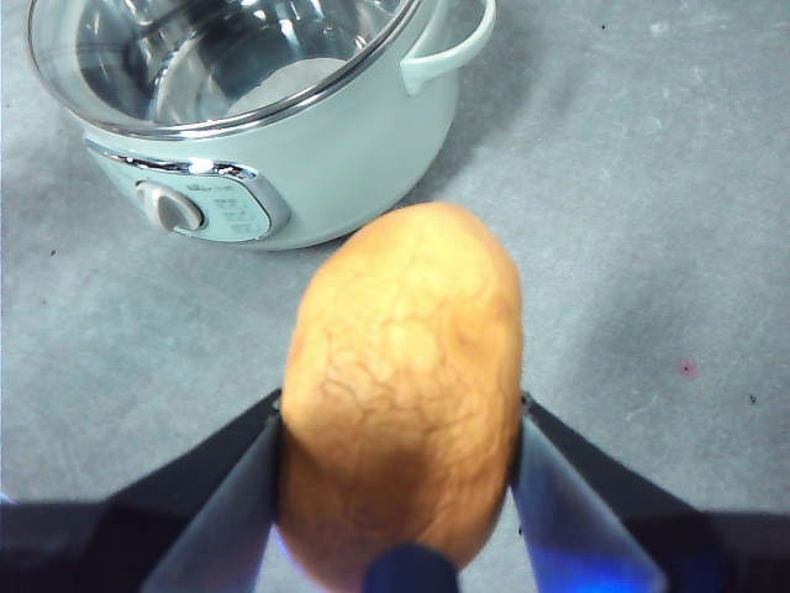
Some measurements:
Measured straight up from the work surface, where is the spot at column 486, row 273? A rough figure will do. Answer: 23 centimeters
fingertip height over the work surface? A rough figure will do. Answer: 20 centimeters
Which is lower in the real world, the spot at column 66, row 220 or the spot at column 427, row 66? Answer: the spot at column 66, row 220
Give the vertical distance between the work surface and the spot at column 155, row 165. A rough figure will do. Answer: 11 centimeters
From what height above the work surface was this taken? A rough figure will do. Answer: 33 centimeters
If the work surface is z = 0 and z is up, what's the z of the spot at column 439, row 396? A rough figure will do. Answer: 24 centimeters
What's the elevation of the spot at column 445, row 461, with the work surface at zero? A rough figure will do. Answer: 24 centimeters
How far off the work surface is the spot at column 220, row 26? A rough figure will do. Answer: 5 centimeters
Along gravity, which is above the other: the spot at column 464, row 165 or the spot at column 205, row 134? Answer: the spot at column 205, row 134
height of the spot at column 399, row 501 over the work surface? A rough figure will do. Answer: 23 centimeters
